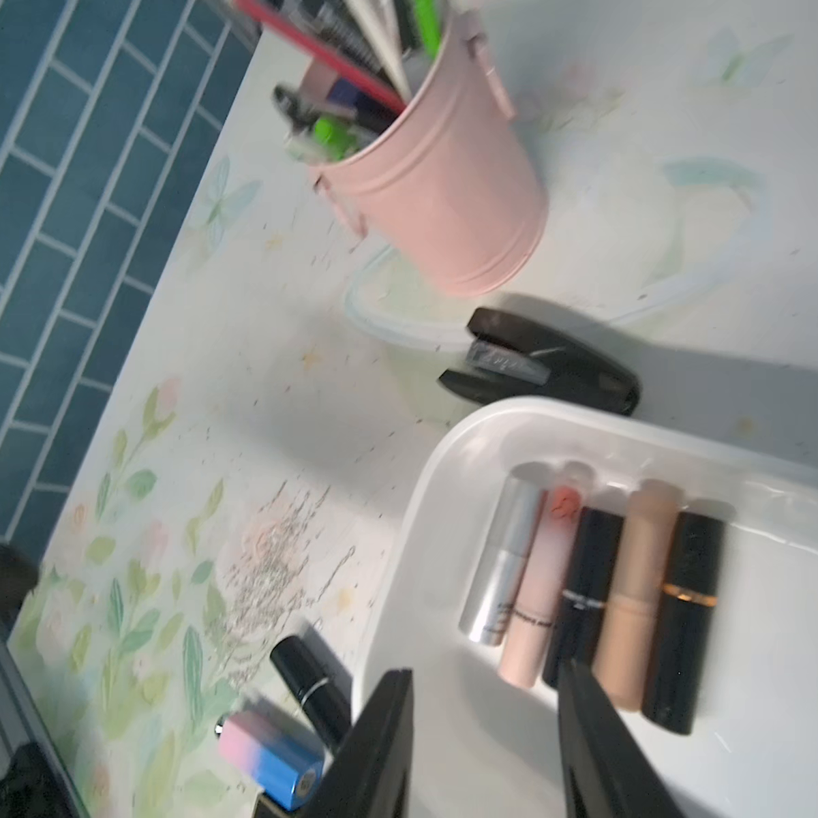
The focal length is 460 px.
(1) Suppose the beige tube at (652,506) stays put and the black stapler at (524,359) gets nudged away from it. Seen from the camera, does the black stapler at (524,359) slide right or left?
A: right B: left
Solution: B: left
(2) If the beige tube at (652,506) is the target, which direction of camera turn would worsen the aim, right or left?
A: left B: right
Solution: A: left
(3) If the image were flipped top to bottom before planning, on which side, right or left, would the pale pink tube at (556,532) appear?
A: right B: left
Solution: A: right
